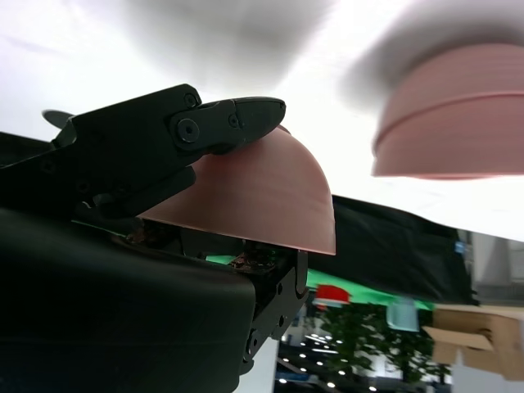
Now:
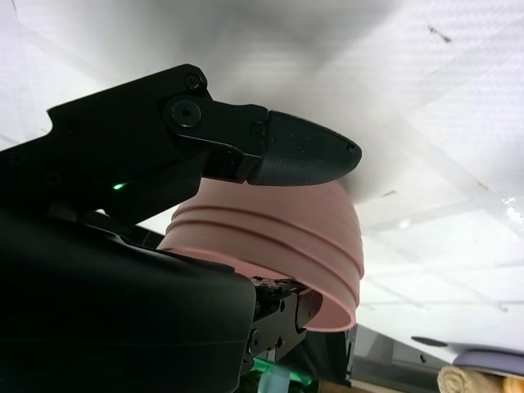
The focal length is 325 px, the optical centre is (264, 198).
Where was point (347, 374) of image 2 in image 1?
[473, 293]
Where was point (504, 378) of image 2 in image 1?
out of view
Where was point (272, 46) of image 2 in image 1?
out of view
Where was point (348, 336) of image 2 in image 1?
[466, 258]
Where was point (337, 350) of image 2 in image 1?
[458, 272]
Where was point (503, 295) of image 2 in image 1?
out of view
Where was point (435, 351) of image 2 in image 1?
out of view
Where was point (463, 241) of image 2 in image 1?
out of view
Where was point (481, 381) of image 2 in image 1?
out of view
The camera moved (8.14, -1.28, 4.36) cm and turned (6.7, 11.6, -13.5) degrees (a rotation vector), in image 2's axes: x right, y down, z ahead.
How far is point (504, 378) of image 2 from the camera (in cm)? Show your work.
Match in image 1: out of view, so can't triangulate
Depth by eye ≈ 51.4 cm
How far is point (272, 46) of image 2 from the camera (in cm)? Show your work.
Match in image 1: out of view, so can't triangulate
Depth by eye ≈ 14.1 cm
